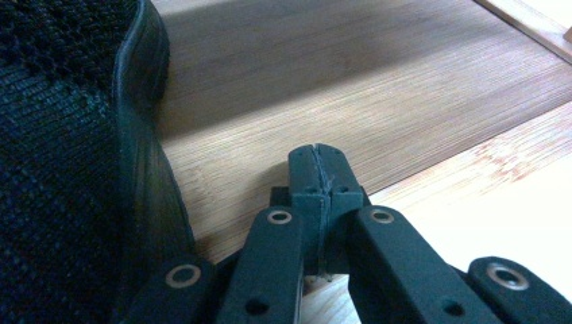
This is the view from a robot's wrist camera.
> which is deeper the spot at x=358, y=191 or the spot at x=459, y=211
The spot at x=459, y=211
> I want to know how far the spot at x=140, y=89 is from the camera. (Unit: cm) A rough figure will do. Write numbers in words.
Ten centimetres
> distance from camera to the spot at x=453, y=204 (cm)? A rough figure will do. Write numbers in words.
Eleven centimetres
